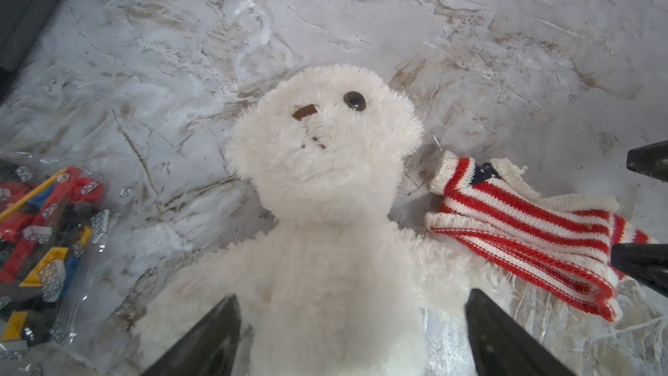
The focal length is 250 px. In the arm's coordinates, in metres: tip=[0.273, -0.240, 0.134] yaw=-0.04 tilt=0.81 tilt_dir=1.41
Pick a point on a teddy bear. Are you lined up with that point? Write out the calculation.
Teddy bear: pixel (335, 281)
Spot straight below the gripper: (339, 295)
Gap right in the image ≈ -0.001 m
Gap up in the image ≈ 0.007 m
Image right, in the arm's axes = (cos(yaw), sin(yaw)) = (cos(-0.04), sin(-0.04)) = (0.999, -0.040)
Image up, in the arm's axes = (-sin(yaw), cos(yaw)) = (0.040, 0.999)
Move = gap right × image right + gap up × image up = -0.001 × (0.999, -0.040) + 0.007 × (0.040, 0.999) = (-0.001, 0.007) m
Goal = tip + move = (0.273, -0.240) + (-0.001, 0.007) = (0.272, -0.233) m
Length of the move = √((-0.001)² + 0.007²) = 0.007 m
Lined up (within 0.02 m)? 0.007 < 0.02, so yes
